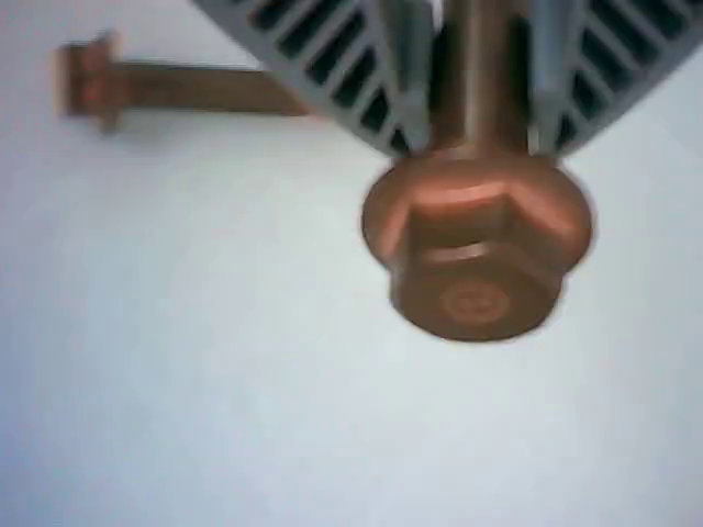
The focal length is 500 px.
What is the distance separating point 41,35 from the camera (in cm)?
11.6

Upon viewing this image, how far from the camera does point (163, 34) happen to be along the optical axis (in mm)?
122

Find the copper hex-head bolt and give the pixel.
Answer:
[475,247]

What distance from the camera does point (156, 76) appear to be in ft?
0.40

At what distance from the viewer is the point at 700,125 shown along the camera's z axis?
0.16 meters
